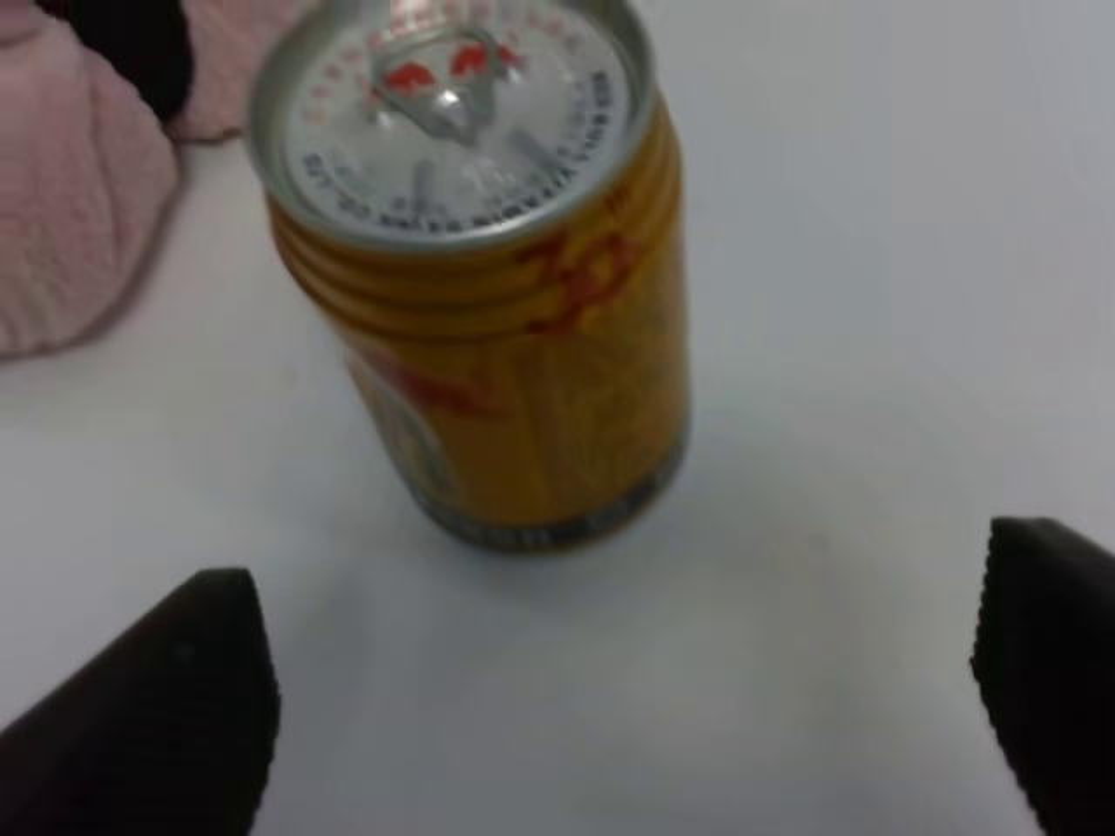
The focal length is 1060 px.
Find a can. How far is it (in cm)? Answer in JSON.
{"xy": [466, 161], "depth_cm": 14.5}
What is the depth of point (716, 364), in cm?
22.7
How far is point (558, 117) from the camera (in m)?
0.147
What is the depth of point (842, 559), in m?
0.200
